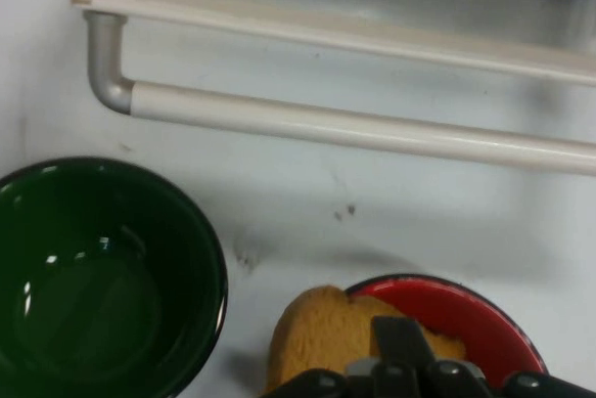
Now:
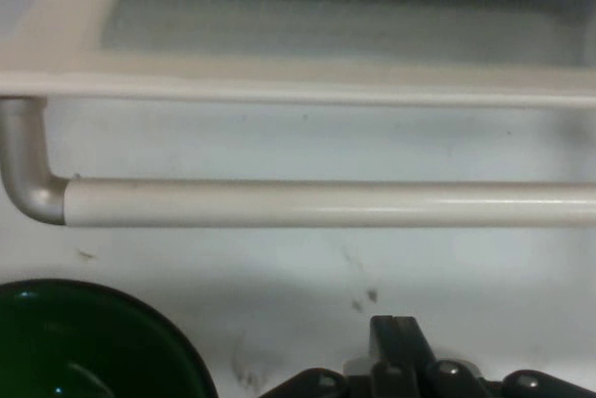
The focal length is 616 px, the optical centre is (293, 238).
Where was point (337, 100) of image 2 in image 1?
[340, 46]
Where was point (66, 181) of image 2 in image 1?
[133, 82]
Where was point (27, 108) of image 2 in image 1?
[114, 23]
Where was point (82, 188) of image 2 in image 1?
[144, 89]
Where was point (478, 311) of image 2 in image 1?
[434, 233]
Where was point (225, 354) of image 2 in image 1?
[229, 239]
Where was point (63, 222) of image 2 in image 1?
[129, 112]
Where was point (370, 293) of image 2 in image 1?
[349, 207]
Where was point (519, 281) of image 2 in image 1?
[471, 214]
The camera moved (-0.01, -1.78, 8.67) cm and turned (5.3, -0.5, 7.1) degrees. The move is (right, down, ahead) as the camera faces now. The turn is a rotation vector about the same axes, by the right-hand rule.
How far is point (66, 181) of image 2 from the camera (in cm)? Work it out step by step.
Match in image 1: (133, 82)
Lens distortion: small
Without the rotation = (133, 82) rotated by (-5.3, 0.5, -7.1) degrees = (127, 162)
Disparity in x = 127 - 66 = 61 px
Pixels from centre = 127 - 293 = -166 px
Depth = (focal length · move right - pixels from centre · move ahead) / disparity = (616 · (-0.01) - (-166) · 8.67) / 61 = (-6.16 - (-1439.22)) / 61 = 1433.06 / 61 = 23.5 cm
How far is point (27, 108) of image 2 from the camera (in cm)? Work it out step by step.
Match in image 1: (114, 23)
Lens distortion: small
Without the rotation = (114, 23) rotated by (-5.3, 0.5, -7.1) degrees = (103, 108)
Disparity in x = 103 - 27 = 76 px
Pixels from centre = 103 - 293 = -190 px
Depth = (focal length · move right - pixels from centre · move ahead) / disparity = (616 · (-0.01) - (-190) · 8.67) / 76 = (-6.16 - (-1647.3)) / 76 = 1641.14 / 76 = 21.6 cm
